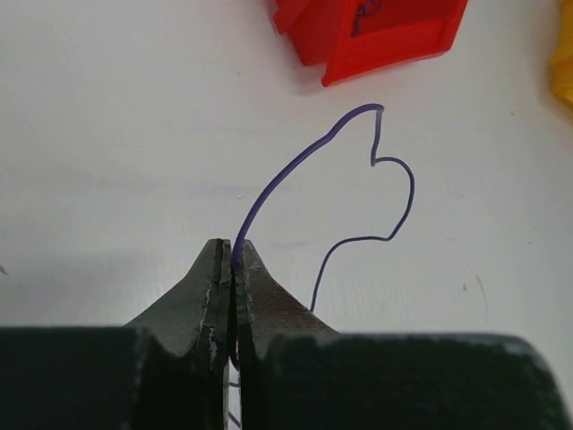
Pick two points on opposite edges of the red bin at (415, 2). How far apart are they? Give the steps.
Real size ≈ 13.2 cm
Opposite edges: (273, 14), (463, 14)
Size in the image = 463 - 273 = 190 px
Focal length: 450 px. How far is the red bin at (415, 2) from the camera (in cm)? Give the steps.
Distance from the camera = focal length · real size / size in the image = 450 · 13.2 / 190 = 31.3 cm
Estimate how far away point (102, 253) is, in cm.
23.8
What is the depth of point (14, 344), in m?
0.033
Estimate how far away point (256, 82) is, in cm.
29.8
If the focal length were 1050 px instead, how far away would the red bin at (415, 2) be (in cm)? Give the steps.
Distance from the camera = focal length · real size / size in the image = 1050 · 13.2 / 190 = 72.9 cm
